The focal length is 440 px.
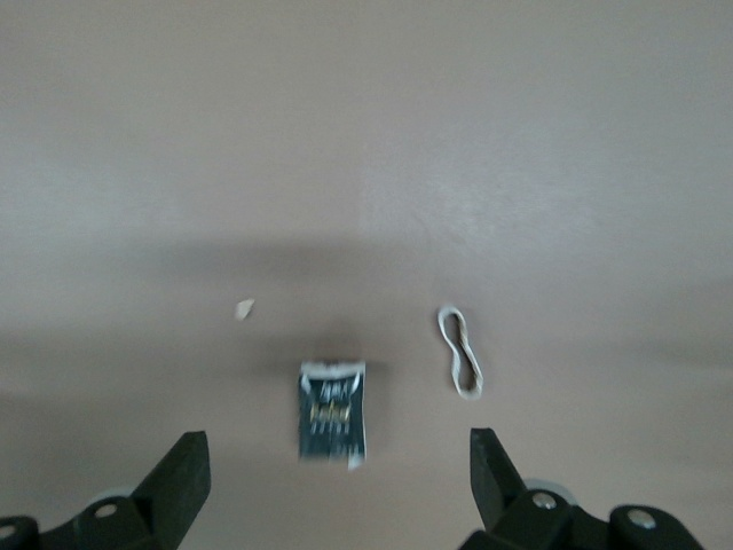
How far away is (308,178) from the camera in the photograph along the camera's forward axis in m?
0.356

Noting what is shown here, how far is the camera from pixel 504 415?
1.199 feet

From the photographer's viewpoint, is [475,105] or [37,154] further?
[37,154]

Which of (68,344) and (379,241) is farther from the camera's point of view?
(68,344)

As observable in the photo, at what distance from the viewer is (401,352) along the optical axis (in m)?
0.367

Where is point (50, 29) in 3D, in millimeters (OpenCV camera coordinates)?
(-259, -201, 358)

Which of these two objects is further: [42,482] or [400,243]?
[42,482]

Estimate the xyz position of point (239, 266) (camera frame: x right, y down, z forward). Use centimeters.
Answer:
(-10.8, -0.9, 36.8)

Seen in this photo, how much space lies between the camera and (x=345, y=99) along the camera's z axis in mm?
347

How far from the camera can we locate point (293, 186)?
0.358 m

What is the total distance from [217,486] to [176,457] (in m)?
0.306

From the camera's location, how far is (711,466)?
1.169 feet

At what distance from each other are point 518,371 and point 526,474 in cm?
9.0

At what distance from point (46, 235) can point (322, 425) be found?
0.286m

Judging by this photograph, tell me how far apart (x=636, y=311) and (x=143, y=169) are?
0.415m

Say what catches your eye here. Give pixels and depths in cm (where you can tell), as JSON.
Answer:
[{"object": "rubber band", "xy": [460, 353]}, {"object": "packet", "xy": [332, 410], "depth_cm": 35.1}]

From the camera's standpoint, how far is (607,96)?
332mm

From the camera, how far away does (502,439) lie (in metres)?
0.368
